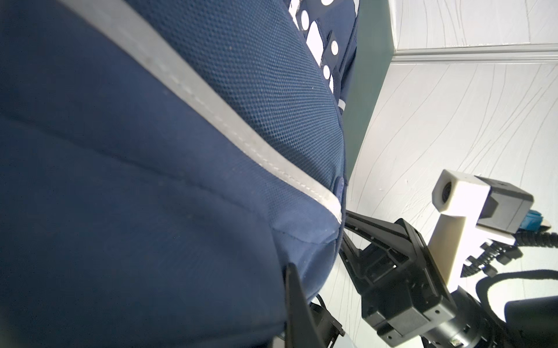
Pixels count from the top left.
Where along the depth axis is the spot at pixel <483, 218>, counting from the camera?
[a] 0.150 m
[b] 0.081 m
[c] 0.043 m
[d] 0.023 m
[a] 0.150 m
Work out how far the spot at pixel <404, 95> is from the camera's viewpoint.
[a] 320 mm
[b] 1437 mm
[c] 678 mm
[c] 678 mm
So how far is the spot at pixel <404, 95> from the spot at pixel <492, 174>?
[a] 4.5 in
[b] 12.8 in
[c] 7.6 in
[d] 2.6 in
[b] 12.8 in
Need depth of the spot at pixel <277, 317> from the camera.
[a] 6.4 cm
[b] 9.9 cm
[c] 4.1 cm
[a] 6.4 cm
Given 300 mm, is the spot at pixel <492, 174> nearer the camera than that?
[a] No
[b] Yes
[a] No
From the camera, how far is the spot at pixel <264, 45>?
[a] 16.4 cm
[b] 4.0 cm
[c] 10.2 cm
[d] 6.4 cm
[d] 6.4 cm
